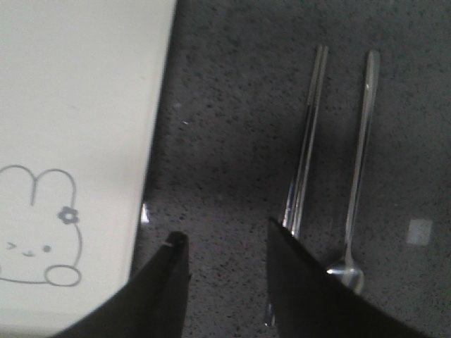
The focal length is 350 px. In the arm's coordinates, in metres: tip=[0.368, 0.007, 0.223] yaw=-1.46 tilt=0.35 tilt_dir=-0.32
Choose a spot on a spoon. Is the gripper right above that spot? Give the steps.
Spoon: at (347, 270)
Spot straight below the gripper: (205, 203)
Offset right in the image ≈ 0.096 m
Offset up in the image ≈ -0.051 m
Image right, in the arm's axes = (cos(yaw), sin(yaw)) = (cos(-1.46), sin(-1.46)) = (0.111, -0.994)
Image up, in the arm's axes = (-sin(yaw), cos(yaw)) = (0.994, 0.111)
Move = offset right * image right + offset up * image up = 0.096 * (0.111, -0.994) + (-0.051) * (0.994, 0.111) = (-0.040, -0.101) m
Target = tip + move = (0.368, 0.007) + (-0.040, -0.101) = (0.328, -0.094) m
Distance to move = sqrt((-0.040)^2 + (-0.101)^2) = 0.109 m
Lined up (within 0.02 m)? 0.109 >= 0.02, so no
